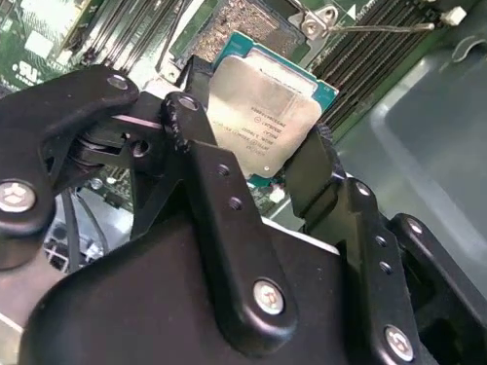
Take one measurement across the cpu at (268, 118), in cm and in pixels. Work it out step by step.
Real span ≈ 4.3 cm
Edge pixels: (210, 82), (303, 140)
Span in the image = √((303 - 210)² + (140 - 82)²) = 110 px
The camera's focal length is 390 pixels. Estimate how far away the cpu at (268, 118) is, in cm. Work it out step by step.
Distance = focal length × real span / span in the image = 390 × 4.3 / 110 = 15.2 cm
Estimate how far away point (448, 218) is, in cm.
16.3
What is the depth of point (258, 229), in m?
0.077
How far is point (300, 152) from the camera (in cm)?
15.3
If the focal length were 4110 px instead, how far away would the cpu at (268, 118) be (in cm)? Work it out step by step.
Distance = focal length × real span / span in the image = 4110 × 4.3 / 110 = 160.7 cm
